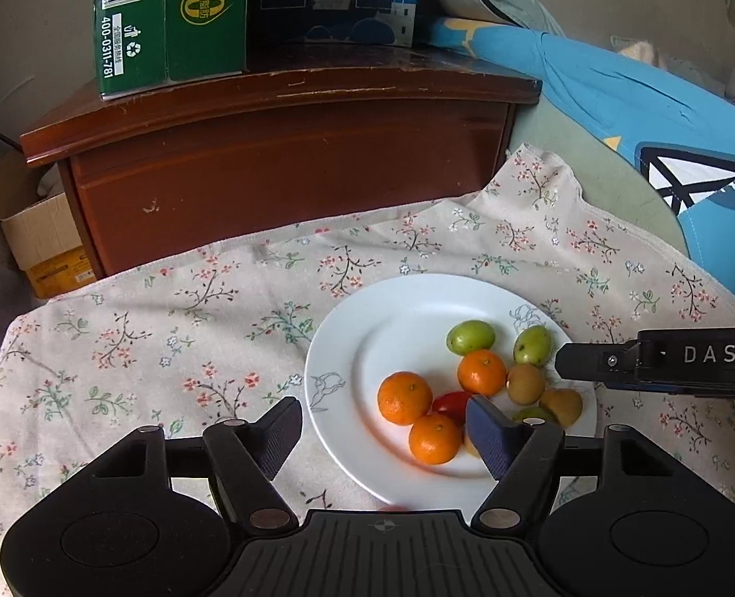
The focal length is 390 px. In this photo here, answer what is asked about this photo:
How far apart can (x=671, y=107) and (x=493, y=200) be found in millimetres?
238

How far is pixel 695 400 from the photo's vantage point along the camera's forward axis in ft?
0.802

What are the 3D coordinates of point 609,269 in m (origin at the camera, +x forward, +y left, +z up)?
(0.342, -0.244, 0.031)

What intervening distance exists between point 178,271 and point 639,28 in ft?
4.316

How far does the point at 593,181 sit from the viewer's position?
0.335 metres

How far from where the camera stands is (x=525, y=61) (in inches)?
14.27

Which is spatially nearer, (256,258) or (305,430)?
(305,430)

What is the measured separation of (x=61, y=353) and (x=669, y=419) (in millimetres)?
495

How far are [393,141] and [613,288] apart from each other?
0.264 m

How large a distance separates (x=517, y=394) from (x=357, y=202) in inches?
9.48

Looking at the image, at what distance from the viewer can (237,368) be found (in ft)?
0.849

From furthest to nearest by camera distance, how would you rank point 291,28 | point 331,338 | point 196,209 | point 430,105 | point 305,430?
point 291,28 → point 430,105 → point 196,209 → point 331,338 → point 305,430

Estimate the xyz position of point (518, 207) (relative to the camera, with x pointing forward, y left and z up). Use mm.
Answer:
(417, -171, 105)

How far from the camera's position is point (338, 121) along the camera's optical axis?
311 millimetres

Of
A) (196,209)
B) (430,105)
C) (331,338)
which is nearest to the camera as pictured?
(331,338)

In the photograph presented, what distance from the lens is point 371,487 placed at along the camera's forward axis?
0.627 feet

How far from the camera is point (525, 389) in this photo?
0.233 meters

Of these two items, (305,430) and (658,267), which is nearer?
(305,430)

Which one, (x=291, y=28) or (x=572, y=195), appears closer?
(x=572, y=195)

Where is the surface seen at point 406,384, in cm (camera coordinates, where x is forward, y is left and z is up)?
(22.3, -2.3, -5.0)

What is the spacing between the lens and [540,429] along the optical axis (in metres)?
0.094

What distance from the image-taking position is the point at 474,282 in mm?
323

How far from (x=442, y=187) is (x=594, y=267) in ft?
0.614
